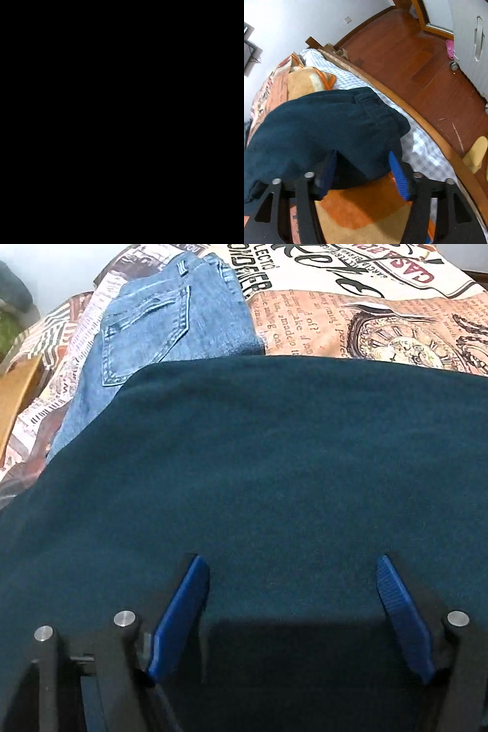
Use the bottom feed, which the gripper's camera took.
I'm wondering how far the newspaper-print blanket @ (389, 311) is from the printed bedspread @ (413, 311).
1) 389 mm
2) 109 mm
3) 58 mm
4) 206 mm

3

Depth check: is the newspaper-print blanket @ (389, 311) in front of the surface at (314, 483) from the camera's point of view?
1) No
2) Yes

1

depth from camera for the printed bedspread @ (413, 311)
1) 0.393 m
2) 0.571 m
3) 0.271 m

3

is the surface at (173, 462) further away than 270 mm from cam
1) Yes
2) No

2

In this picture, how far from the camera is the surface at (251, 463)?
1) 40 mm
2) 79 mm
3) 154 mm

3

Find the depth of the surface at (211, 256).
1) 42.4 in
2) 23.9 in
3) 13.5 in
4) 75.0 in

3

